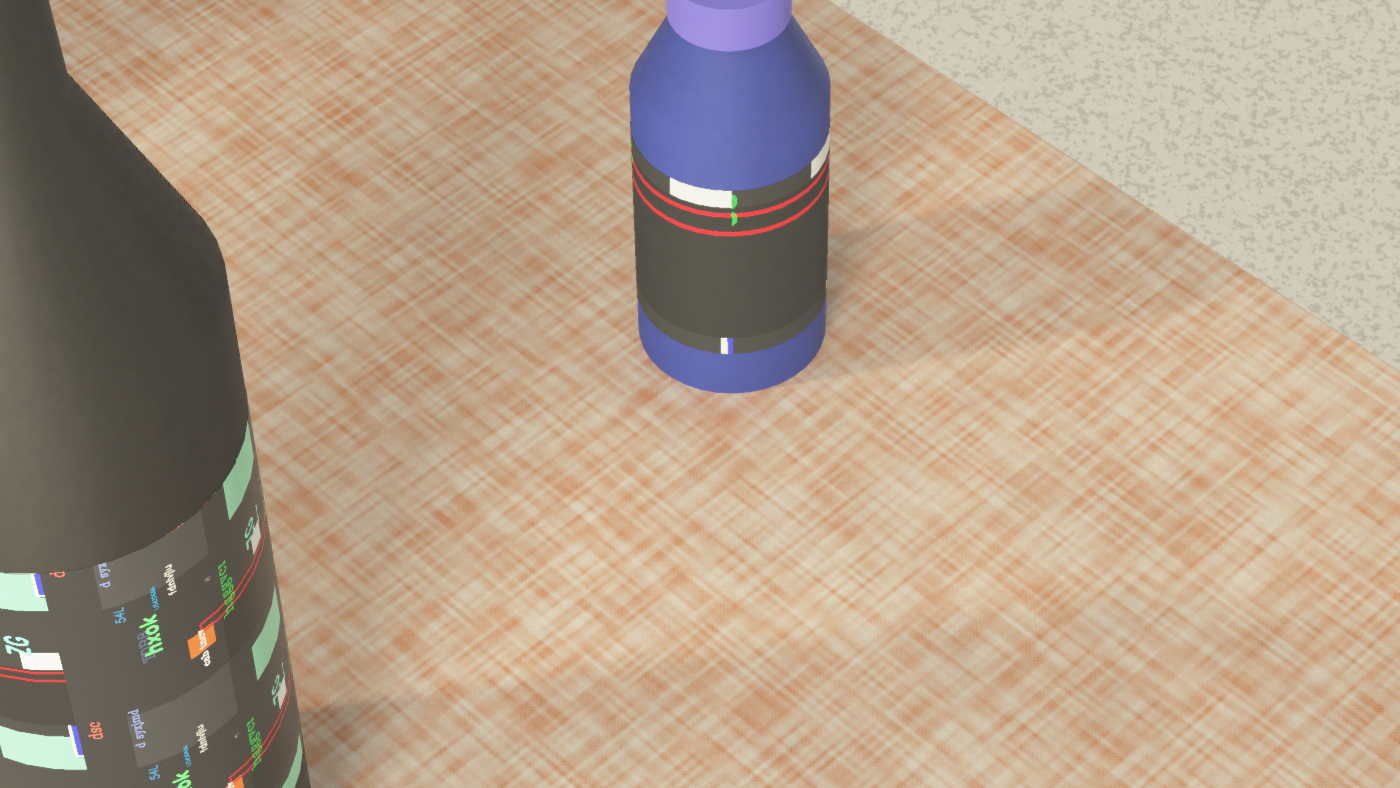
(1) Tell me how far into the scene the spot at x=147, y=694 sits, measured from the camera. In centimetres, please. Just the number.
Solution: 68.9
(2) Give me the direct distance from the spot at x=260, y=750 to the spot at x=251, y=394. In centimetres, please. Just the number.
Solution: 17.8
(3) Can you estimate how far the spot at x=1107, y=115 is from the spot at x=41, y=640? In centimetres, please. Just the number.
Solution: 163.5
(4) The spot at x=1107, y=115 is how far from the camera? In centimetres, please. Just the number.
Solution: 224.2
